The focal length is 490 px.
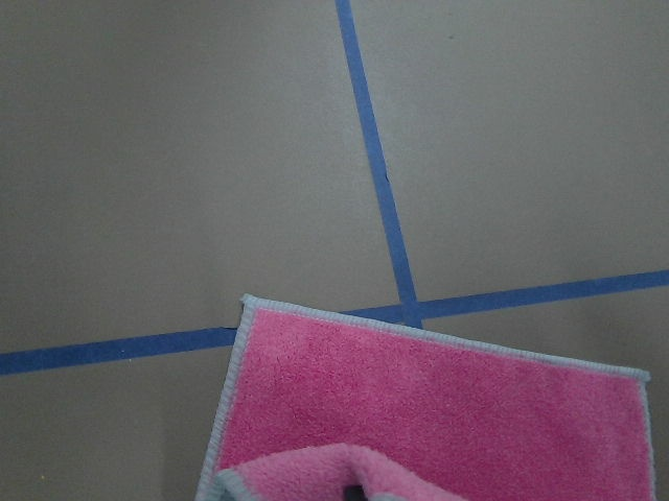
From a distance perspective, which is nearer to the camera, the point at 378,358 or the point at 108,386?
the point at 108,386

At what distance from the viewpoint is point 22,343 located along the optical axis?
235 millimetres

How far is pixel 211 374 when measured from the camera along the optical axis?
0.809ft

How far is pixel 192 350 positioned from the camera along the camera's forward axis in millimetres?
248

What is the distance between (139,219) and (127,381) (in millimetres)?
85

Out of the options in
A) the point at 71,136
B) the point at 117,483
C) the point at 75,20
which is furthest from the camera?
the point at 75,20

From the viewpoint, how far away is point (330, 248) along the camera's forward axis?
0.28 metres

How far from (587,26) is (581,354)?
252 mm

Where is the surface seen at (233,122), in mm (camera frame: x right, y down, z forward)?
(-60, -78, 290)

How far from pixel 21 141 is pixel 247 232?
132 mm

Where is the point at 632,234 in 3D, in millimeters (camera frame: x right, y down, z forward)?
(197, -12, 320)

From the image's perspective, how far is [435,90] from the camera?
32.5 centimetres

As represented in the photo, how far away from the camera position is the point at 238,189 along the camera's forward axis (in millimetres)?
279

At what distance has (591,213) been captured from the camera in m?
0.32

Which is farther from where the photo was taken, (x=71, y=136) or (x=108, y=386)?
(x=71, y=136)

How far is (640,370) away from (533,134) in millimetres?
163

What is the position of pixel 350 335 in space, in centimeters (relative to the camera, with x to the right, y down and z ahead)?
(0.9, 4.5, 26.2)

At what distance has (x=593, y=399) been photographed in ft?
0.91

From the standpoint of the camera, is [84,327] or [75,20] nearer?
[84,327]

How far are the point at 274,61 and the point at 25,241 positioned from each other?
178 mm

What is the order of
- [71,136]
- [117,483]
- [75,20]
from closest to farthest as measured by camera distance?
[117,483]
[71,136]
[75,20]

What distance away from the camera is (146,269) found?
0.839 feet
